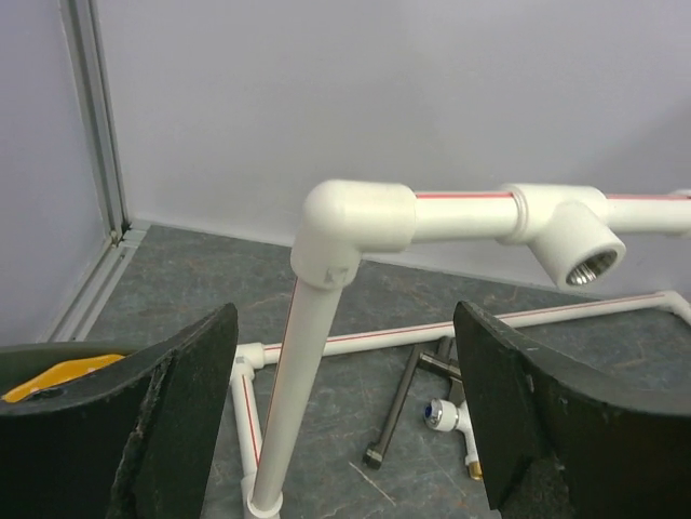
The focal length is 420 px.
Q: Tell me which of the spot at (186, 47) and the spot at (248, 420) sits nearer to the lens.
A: The spot at (248, 420)
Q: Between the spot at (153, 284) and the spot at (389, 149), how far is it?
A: 0.412m
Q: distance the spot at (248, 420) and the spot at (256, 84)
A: 0.446m
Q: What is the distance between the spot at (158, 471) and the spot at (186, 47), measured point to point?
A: 0.606m
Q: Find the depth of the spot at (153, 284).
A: 0.623m
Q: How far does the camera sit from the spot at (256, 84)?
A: 0.598m
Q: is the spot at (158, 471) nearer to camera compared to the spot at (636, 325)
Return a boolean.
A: True
